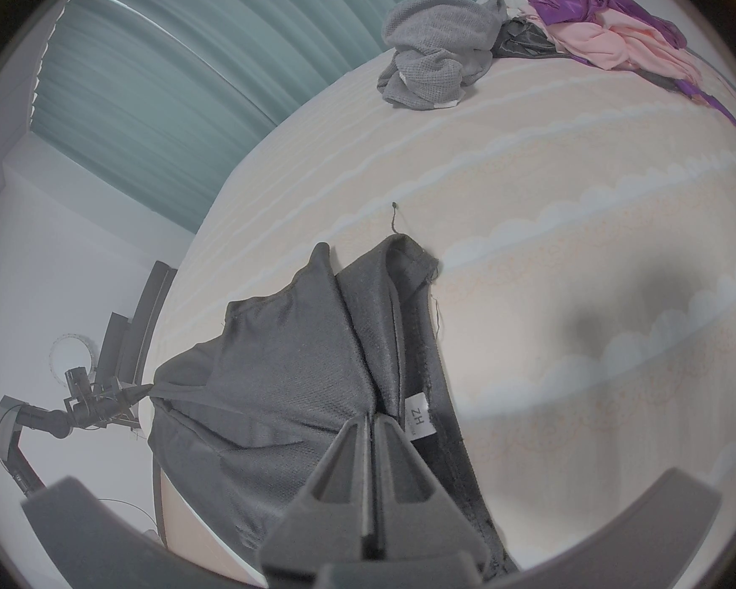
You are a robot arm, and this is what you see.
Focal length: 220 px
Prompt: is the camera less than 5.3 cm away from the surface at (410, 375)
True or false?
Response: False

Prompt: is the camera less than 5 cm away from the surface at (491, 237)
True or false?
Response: False

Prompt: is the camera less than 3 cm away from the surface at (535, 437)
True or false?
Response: False

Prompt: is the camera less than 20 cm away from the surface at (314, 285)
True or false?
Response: True

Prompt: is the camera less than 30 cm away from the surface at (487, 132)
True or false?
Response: True

